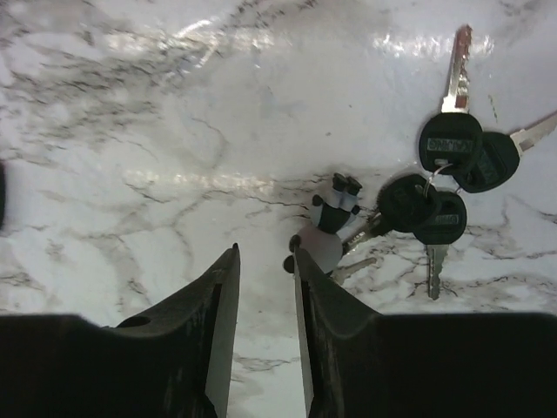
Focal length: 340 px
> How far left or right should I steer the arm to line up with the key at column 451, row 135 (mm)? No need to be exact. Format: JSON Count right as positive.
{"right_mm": 84}
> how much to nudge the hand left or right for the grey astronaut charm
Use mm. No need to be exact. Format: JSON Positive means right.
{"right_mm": 34}
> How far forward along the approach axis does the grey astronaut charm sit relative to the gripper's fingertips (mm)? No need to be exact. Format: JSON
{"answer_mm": 30}
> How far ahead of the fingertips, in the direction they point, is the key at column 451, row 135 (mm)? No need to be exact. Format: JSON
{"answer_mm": 43}
